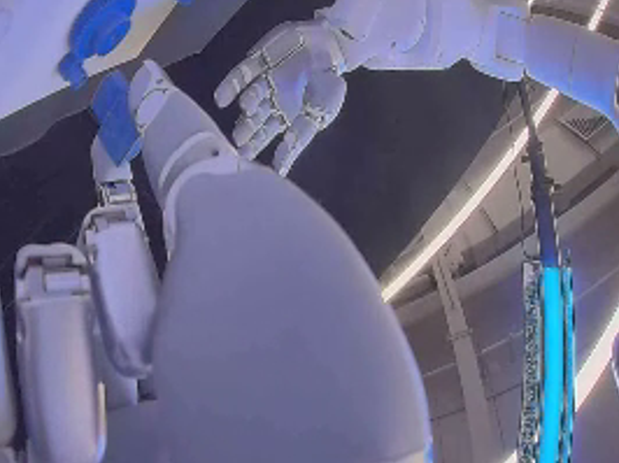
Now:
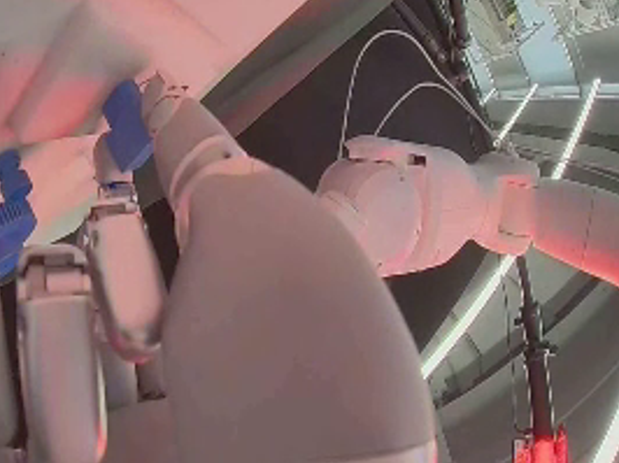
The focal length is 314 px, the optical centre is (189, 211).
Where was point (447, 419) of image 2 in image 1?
[463, 290]
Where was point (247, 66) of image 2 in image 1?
out of view
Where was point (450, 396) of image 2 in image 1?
[466, 269]
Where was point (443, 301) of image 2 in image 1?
[458, 158]
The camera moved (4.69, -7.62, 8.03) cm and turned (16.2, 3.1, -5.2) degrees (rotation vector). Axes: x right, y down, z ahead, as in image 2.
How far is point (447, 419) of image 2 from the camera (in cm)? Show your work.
In image 1: (463, 290)
Lens distortion: too large to triangulate
Depth by eye ≈ 206.7 cm
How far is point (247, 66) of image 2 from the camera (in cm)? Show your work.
In image 1: out of view, so can't triangulate
Depth by eye ≈ 25.7 cm
